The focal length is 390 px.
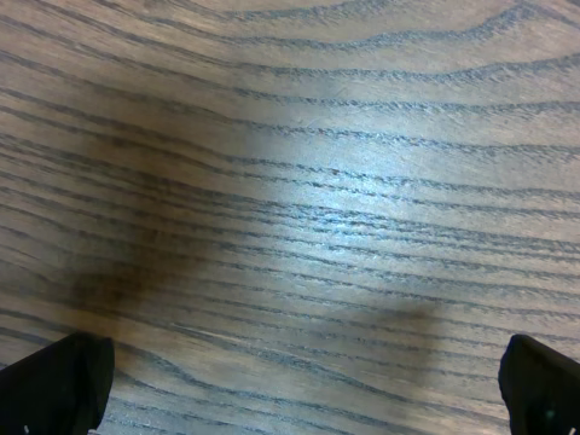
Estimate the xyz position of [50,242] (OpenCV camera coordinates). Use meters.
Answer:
(-0.064, 0.007, 0.105)

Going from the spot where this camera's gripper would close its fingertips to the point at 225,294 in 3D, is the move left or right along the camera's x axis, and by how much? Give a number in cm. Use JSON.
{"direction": "left", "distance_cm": 1.8}

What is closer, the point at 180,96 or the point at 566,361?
the point at 566,361

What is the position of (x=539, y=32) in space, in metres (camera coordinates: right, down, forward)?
(0.076, -0.057, 0.118)

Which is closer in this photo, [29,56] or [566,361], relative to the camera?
[566,361]

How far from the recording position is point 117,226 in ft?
0.350

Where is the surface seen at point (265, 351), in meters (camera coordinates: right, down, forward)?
(-0.007, 0.039, 0.114)

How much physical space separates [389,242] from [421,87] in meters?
0.046

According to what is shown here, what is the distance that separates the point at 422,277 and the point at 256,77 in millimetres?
76

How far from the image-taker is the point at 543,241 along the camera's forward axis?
0.404 feet

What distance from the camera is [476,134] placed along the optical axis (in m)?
0.118

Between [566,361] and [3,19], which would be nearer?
[566,361]

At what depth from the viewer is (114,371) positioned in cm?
10.9

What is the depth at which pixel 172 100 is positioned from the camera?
0.106 m

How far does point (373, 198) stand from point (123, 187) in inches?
2.76

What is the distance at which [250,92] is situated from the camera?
0.108m

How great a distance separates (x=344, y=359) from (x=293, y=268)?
0.032 meters

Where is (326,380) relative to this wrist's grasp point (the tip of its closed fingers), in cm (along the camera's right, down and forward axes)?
(1.2, 1.5, 2.2)

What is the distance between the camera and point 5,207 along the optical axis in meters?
0.103

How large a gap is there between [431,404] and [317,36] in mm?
116

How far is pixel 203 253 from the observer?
0.110 meters

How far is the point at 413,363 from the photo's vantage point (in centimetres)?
12.0

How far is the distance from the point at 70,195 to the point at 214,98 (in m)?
0.046

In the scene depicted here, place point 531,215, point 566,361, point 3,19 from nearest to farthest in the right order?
point 566,361 → point 3,19 → point 531,215

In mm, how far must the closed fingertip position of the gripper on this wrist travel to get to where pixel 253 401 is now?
30

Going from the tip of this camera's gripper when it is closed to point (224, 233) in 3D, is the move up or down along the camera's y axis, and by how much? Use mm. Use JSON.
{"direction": "up", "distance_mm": 29}

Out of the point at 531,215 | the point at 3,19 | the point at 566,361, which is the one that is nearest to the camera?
the point at 566,361
